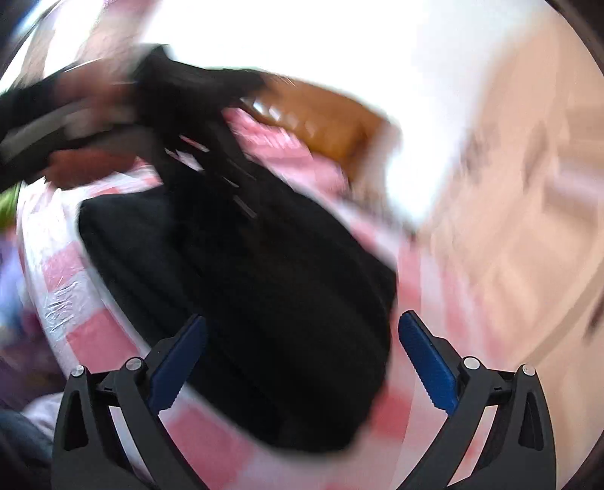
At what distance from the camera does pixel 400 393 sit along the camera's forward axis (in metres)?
0.204

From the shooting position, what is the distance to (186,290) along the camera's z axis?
0.179m

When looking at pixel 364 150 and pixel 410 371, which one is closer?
pixel 410 371

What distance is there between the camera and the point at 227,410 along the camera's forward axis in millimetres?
137

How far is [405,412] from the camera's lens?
0.605 ft

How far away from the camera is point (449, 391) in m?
0.055

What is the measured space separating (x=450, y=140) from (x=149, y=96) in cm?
189.0

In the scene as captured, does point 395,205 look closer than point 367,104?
No

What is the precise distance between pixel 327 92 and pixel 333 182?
0.845 metres

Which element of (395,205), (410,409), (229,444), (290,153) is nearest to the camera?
(229,444)

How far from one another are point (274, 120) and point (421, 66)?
1289mm

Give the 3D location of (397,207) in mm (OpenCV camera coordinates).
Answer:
(756, -345, 1747)

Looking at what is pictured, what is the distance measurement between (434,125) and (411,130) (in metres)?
0.197

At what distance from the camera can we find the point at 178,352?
76 mm

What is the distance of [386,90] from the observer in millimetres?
1408

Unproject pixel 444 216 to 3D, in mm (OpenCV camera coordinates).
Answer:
(790, -187, 1120)

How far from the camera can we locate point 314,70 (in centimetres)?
154.8
